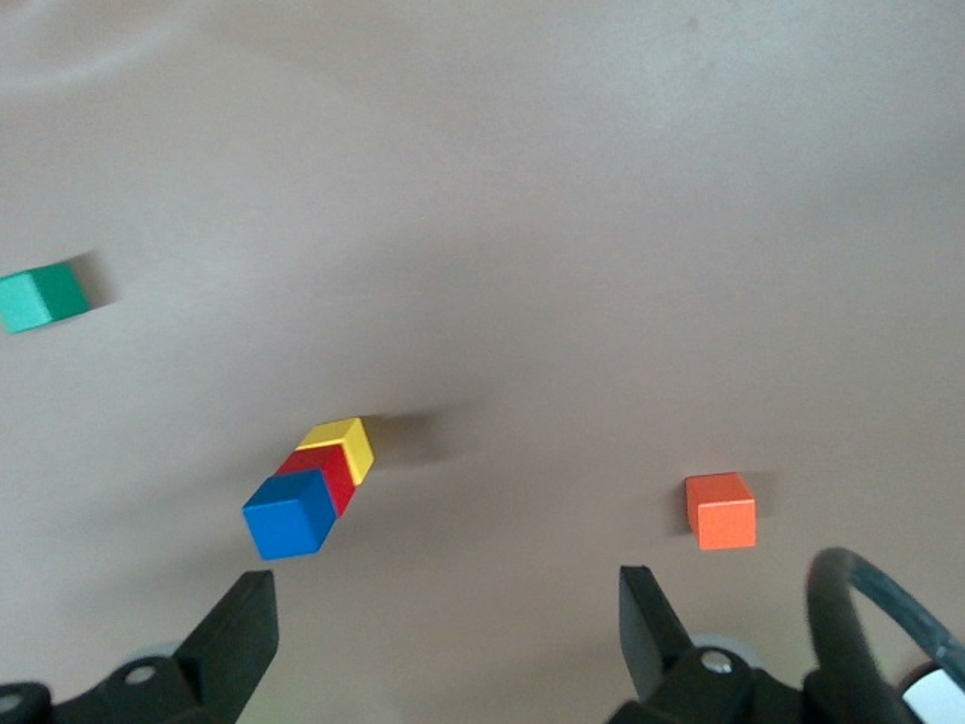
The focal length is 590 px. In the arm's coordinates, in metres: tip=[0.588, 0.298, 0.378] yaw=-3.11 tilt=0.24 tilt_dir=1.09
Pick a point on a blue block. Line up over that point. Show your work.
Blue block: pixel (290, 513)
Spot straight below the gripper: (520, 295)
Error right in the image: about -0.165 m
Error up in the image: about -0.140 m
Image right, in the arm's axes = (cos(yaw), sin(yaw)) = (cos(-3.11), sin(-3.11)) = (-1.000, -0.032)
Image up, in the arm's axes = (-sin(yaw), cos(yaw)) = (0.032, -1.000)
Move = error right * image right + error up * image up = -0.165 * (-1.000, -0.032) + (-0.140) * (0.032, -1.000) = (0.161, 0.145) m
Goal = tip + move = (0.588, 0.298) + (0.161, 0.145) = (0.749, 0.443) m
Distance to move = sqrt(0.161^2 + 0.145^2) = 0.217 m
Lined up already (within 0.02 m)? 0.217 >= 0.02, so no
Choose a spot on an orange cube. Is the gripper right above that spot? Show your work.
Orange cube: pixel (721, 509)
Spot straight below the gripper: (520, 295)
Error right in the image: about 0.184 m
Error up in the image: about -0.181 m
Image right, in the arm's axes = (cos(yaw), sin(yaw)) = (cos(-3.11), sin(-3.11)) = (-1.000, -0.032)
Image up, in the arm's axes = (-sin(yaw), cos(yaw)) = (0.032, -1.000)
Move = error right * image right + error up * image up = 0.184 * (-1.000, -0.032) + (-0.181) * (0.032, -1.000) = (-0.190, 0.175) m
Goal = tip + move = (0.588, 0.298) + (-0.190, 0.175) = (0.398, 0.473) m
Distance to move = sqrt((-0.190)^2 + 0.175^2) = 0.258 m
Lined up (within 0.02 m)? 0.258 >= 0.02, so no
